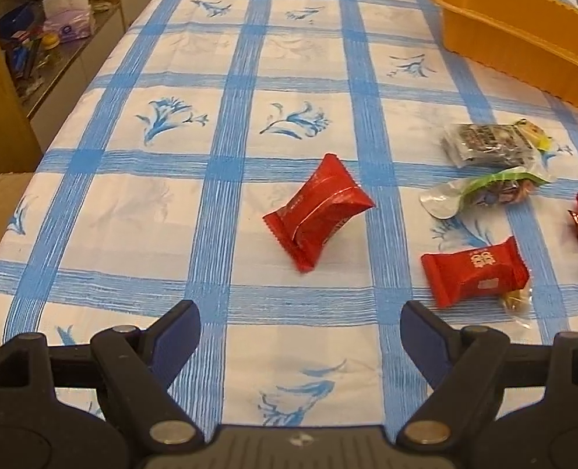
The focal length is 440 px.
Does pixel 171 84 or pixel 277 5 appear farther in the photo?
pixel 277 5

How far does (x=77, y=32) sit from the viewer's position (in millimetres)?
967

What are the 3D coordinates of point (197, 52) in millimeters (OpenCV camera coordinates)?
(-98, -191, 423)

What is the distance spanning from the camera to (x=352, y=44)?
17.47 inches

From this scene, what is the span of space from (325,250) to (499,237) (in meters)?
0.134

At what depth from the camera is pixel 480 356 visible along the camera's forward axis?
0.083m

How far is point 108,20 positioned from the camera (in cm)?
109.8

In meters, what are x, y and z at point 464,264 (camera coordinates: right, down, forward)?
(0.110, 0.020, 0.260)

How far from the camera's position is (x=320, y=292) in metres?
0.268

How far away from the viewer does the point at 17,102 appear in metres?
0.758

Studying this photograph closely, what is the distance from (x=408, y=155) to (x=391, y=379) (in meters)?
0.187

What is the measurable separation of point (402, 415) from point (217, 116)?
276mm

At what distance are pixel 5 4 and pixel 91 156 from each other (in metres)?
1.161

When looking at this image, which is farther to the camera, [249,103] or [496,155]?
[249,103]

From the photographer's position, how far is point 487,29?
1.286ft

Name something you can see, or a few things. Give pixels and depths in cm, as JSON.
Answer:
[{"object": "blue-checked table", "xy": [289, 26], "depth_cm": 46.3}, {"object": "red packet", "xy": [319, 212], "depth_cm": 26.2}]

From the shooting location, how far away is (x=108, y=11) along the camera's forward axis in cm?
109.7

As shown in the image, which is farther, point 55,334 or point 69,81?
point 69,81
